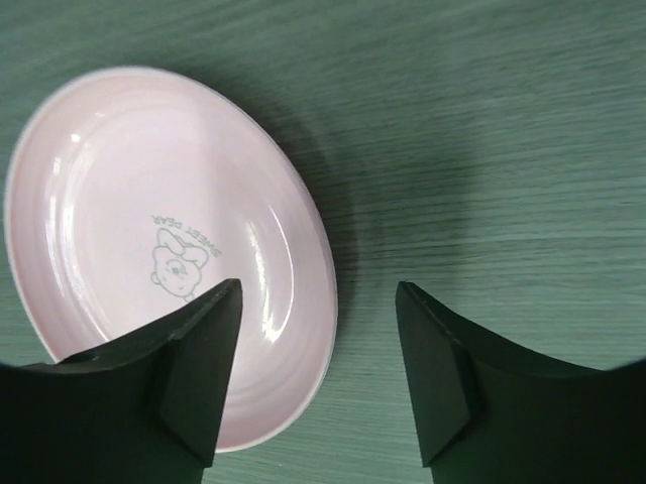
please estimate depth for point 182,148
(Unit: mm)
About 194mm

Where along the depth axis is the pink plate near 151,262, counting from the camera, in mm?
About 222mm

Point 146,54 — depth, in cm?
About 19.4cm

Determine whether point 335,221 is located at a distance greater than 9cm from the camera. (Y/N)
Y

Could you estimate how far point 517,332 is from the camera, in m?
About 0.168m

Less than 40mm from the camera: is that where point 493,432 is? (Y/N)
N

